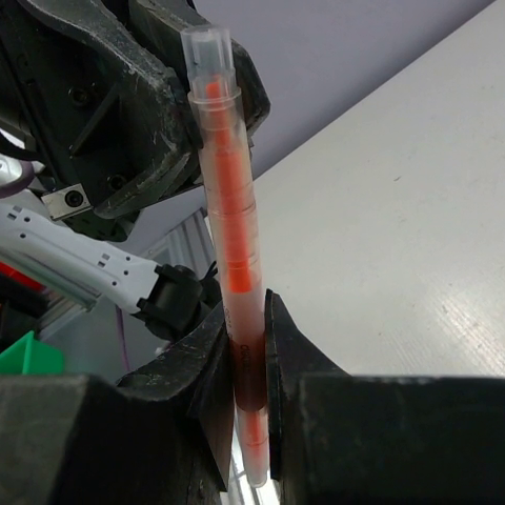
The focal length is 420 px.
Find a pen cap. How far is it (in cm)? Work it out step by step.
Pixel: (208, 55)
Opposite edges: (203, 25), (215, 99)
Size in the image = sqrt((215 - 203)^2 + (99 - 25)^2) = 75 px
True size: about 1.2 cm
Distance from the camera = focal length * true size / size in the image = 420 * 1.2 / 75 = 6.7 cm
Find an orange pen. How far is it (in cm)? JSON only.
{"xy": [215, 92], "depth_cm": 7.1}
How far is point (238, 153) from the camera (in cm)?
7.9
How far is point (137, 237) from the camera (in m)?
0.829
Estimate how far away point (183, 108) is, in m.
0.072
